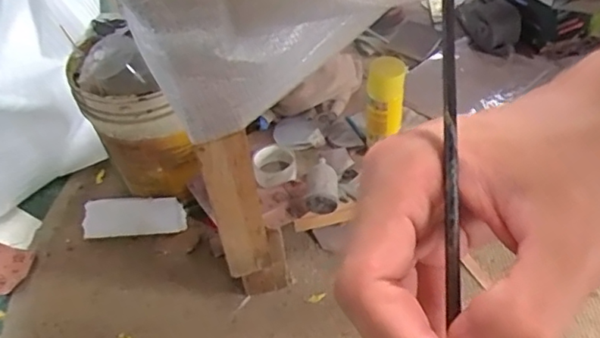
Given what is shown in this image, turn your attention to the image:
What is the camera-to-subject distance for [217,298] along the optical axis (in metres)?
1.181

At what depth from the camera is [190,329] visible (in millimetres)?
1136

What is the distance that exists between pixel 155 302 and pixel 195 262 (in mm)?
121

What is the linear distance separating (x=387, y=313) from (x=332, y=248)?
1094 millimetres

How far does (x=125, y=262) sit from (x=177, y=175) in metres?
0.223

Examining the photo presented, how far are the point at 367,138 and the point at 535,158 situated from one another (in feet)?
3.058

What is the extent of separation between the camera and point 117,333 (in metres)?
1.138

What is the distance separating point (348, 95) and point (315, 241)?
0.331 m

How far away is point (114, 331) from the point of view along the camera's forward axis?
1.142 meters

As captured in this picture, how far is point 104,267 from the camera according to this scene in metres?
1.237

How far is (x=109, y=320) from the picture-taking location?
1.155 meters

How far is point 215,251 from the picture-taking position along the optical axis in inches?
49.55

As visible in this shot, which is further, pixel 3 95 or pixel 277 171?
pixel 3 95

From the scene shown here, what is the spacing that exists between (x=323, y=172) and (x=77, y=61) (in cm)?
59.9

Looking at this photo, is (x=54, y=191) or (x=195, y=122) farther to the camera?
(x=54, y=191)

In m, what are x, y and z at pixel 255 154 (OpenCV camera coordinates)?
(-0.089, -0.030, 1.131)

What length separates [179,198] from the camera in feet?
4.244

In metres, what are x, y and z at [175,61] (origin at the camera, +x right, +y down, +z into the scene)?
(-0.160, -0.138, 0.727)

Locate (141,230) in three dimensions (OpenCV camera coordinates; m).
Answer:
(-0.361, 0.140, 1.286)

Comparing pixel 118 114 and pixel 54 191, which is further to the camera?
pixel 54 191

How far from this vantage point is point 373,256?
0.169m

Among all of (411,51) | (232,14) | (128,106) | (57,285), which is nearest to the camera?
(232,14)

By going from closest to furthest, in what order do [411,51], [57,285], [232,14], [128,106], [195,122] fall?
[232,14] < [195,122] < [128,106] < [57,285] < [411,51]
